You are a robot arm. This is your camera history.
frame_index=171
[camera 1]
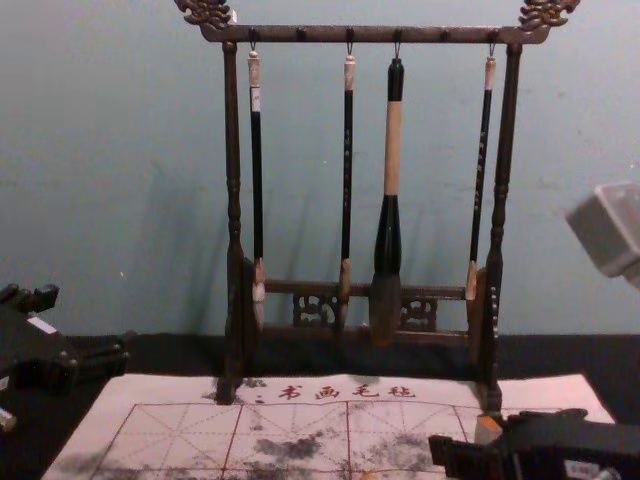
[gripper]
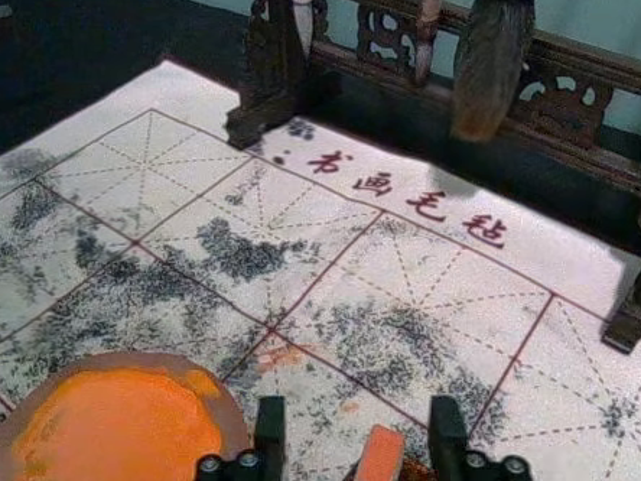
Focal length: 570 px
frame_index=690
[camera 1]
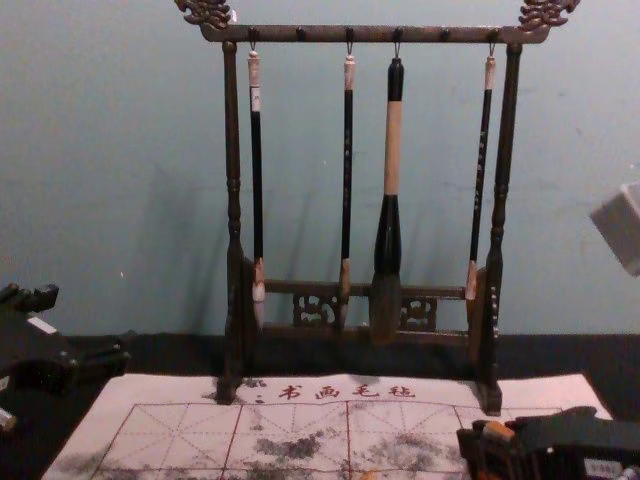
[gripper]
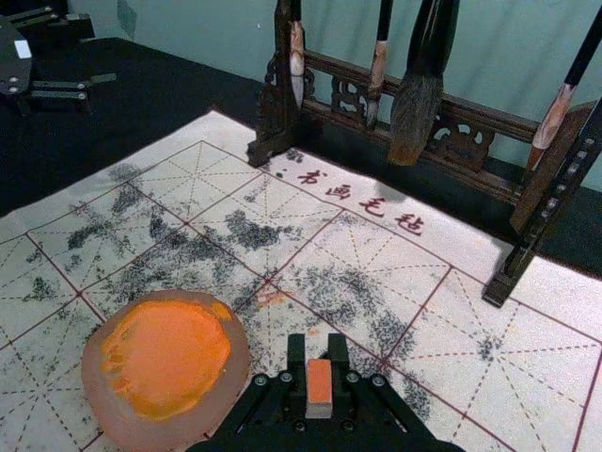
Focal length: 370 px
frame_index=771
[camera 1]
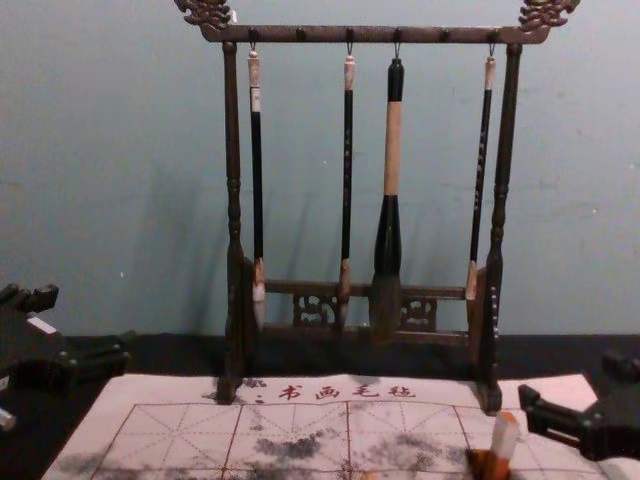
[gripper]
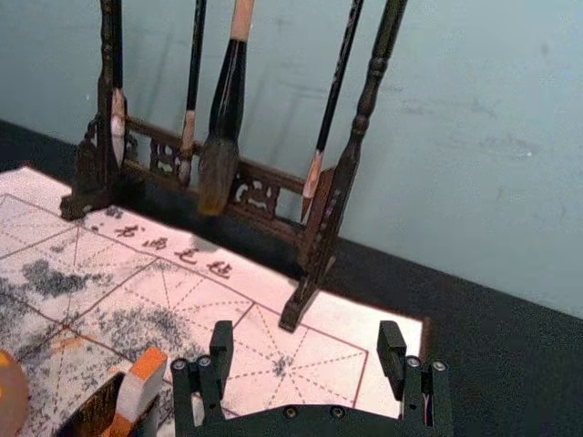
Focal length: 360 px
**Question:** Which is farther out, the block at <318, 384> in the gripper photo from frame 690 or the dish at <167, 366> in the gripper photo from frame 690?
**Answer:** the dish

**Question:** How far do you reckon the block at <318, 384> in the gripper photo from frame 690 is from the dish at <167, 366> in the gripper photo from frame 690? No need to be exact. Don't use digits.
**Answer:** one hundred thirteen millimetres

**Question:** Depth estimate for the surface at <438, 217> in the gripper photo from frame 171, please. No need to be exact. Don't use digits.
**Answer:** three hundred sixteen millimetres

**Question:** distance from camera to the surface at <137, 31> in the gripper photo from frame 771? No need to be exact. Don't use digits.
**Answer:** four hundred thirty-six millimetres

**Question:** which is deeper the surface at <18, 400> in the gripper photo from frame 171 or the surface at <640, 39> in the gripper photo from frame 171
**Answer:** the surface at <640, 39> in the gripper photo from frame 171

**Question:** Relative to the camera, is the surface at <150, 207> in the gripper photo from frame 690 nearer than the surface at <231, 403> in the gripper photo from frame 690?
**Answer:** no

